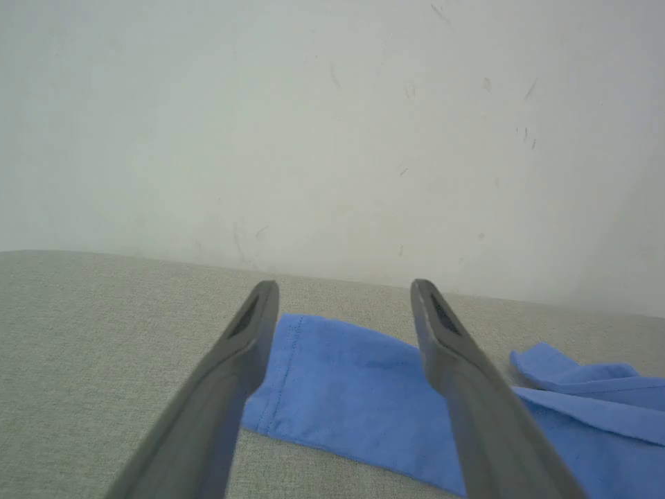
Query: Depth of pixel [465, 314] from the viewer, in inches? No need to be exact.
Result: Pixel [465, 314] sits about 16 inches away.
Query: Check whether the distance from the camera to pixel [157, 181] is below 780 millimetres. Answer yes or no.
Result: yes
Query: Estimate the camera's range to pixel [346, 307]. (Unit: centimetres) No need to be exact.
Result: I'd say 37 centimetres.
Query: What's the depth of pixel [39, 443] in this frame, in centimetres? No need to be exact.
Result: The camera is 20 centimetres from pixel [39, 443].
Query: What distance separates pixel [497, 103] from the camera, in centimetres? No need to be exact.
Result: I'd say 46 centimetres.
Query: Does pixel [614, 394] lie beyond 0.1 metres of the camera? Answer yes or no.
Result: yes
